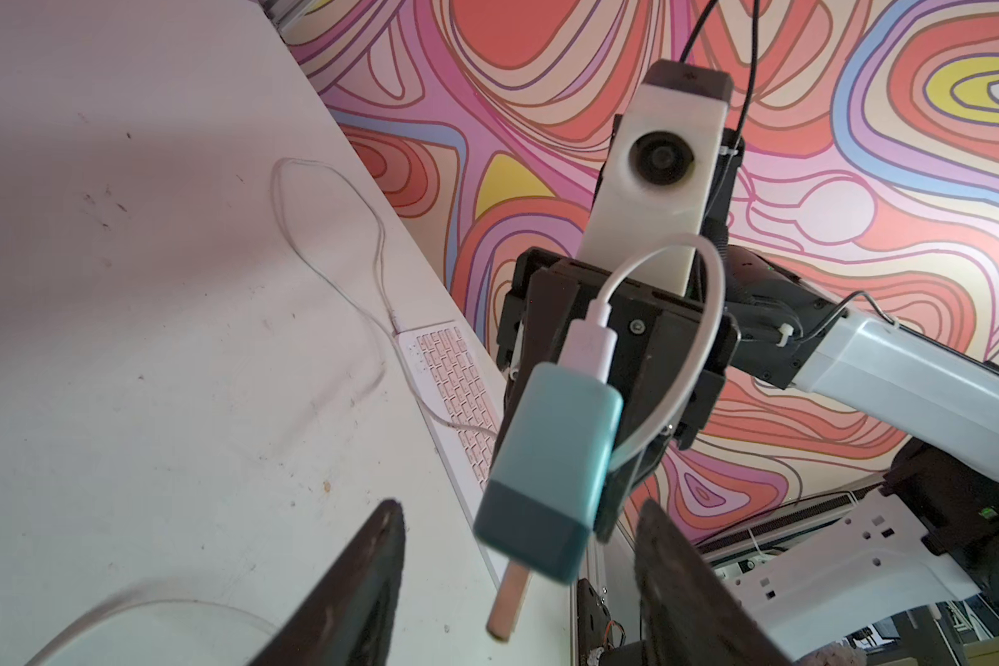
Along the tool axis, the white USB plug @ x=591, y=341 sits beyond the tool tip by 50 mm.
To line the gripper up with the white USB plug @ x=591, y=341, it should move 25 mm to the right and 12 mm up.
